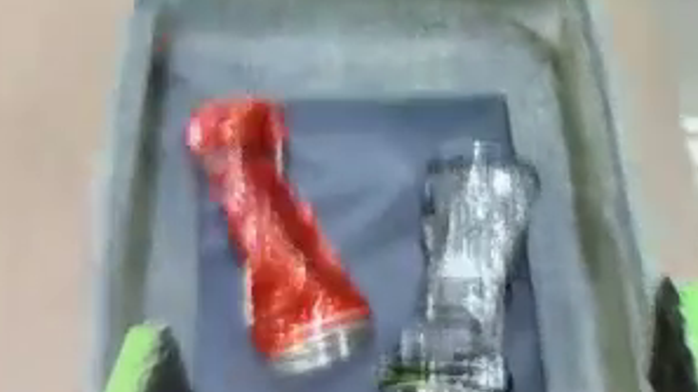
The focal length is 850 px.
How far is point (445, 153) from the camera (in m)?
0.435
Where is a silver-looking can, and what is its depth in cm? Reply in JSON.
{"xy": [468, 280], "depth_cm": 36.9}
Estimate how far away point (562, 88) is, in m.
0.436
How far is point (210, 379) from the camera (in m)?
0.366
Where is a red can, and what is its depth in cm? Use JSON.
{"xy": [273, 233], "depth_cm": 36.3}
